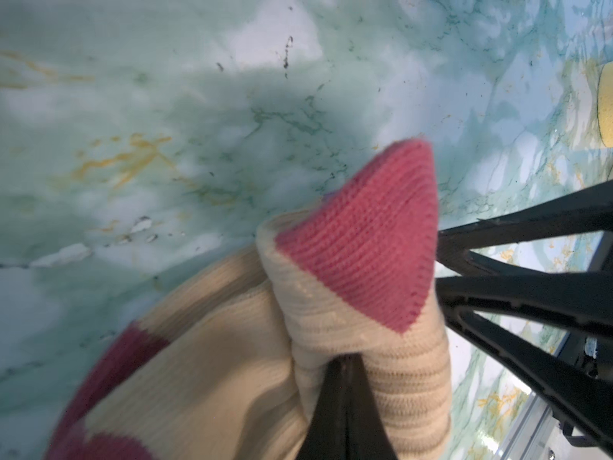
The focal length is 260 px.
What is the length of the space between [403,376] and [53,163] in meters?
0.113

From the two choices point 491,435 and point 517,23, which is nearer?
point 517,23

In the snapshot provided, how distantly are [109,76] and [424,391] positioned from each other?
5.07 inches

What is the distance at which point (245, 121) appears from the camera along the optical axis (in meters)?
0.092

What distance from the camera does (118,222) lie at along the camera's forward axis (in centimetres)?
8.1

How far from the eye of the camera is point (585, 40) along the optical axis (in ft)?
0.761

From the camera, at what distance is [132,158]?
3.18 inches

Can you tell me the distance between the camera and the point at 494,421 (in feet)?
0.616

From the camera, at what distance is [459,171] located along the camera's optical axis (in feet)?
0.483

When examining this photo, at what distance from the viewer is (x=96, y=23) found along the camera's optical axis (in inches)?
2.93

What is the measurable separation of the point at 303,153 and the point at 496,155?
0.497 feet

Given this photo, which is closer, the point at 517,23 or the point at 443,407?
the point at 443,407

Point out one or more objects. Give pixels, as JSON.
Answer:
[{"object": "socks", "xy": [318, 331]}]

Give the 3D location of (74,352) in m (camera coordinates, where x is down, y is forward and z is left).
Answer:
(0.030, 0.081, 0.060)

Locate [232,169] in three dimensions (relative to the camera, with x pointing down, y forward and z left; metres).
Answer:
(-0.020, 0.092, 0.025)

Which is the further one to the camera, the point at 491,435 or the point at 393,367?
the point at 491,435

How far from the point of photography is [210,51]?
86 mm

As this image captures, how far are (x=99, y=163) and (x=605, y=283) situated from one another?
0.136 metres
